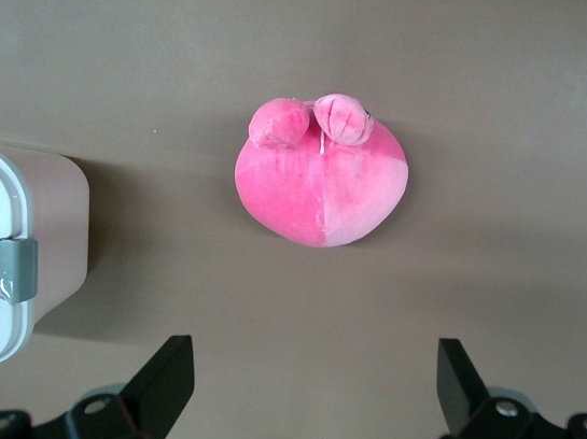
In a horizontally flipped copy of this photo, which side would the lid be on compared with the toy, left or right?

Right

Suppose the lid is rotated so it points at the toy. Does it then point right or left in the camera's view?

Right

